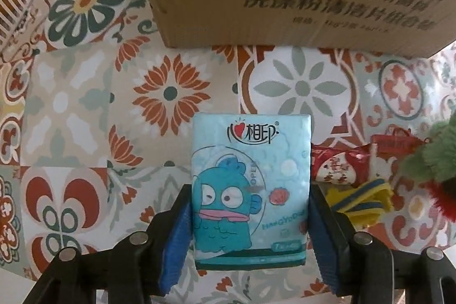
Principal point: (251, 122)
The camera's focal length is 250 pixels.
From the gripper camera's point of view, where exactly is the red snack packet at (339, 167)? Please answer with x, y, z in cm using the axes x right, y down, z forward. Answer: (5.5, 2.5, 15.0)
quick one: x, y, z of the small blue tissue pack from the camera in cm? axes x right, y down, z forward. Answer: (0.0, 1.4, 10.3)
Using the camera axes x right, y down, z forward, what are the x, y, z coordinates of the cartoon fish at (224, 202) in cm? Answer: (-1.1, 3.1, 10.1)
